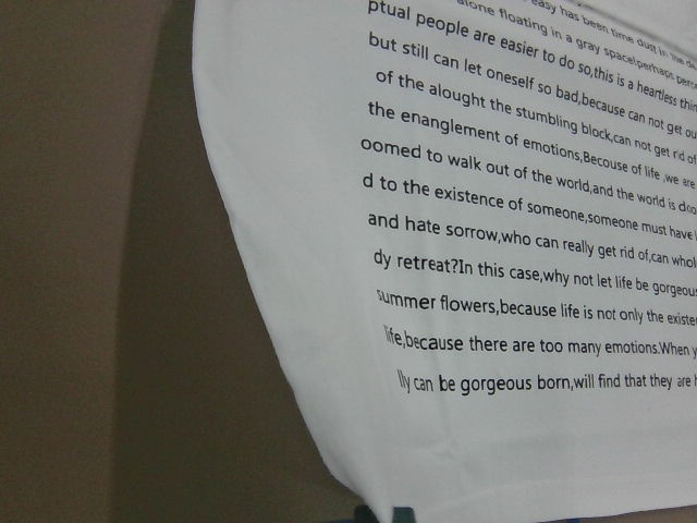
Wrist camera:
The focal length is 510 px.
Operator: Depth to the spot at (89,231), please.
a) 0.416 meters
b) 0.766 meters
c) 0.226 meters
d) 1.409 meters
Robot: c
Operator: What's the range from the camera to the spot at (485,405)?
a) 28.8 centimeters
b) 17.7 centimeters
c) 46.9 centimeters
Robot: a
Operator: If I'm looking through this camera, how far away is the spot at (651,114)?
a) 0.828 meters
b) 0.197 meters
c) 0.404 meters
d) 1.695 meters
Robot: c
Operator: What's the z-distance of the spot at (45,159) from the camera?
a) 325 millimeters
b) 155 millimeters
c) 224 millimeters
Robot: c
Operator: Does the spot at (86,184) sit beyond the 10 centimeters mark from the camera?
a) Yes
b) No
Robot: a
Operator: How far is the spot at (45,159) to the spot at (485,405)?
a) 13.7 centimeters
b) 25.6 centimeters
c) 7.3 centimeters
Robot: b
